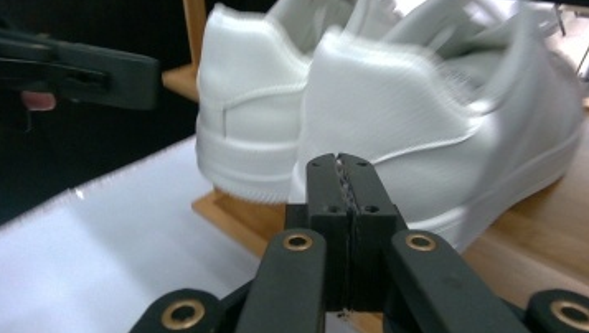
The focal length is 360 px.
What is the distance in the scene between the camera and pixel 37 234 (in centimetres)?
46.2

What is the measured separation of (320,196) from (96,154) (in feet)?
4.055

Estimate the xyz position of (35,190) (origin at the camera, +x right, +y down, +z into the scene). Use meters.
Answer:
(-0.749, 0.069, 1.057)

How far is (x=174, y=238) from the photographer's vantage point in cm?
45.0

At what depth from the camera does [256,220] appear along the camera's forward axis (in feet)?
1.526

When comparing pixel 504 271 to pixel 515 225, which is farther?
pixel 504 271

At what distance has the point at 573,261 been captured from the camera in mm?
177

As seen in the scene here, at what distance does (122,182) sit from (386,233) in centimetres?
54.2

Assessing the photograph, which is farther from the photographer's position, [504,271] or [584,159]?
[504,271]

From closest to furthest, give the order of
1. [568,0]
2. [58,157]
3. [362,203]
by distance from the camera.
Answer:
1. [362,203]
2. [568,0]
3. [58,157]

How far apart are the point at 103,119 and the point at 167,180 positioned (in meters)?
0.721

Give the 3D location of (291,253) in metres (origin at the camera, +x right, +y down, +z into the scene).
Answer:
(-0.001, 0.016, 0.067)

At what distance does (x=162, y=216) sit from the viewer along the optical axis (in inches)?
18.95

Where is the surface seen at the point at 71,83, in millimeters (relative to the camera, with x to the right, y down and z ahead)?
(-111, -42, 181)

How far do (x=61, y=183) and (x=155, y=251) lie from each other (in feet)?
2.837

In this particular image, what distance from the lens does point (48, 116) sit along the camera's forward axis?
1006 mm

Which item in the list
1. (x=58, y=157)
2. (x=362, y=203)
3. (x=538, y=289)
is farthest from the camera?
(x=58, y=157)

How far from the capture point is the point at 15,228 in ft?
1.556

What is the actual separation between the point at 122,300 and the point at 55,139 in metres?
0.857

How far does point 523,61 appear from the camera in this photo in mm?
152

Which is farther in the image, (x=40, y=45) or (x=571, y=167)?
(x=571, y=167)

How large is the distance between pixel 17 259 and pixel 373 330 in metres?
0.414

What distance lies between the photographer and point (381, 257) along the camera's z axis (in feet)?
0.250
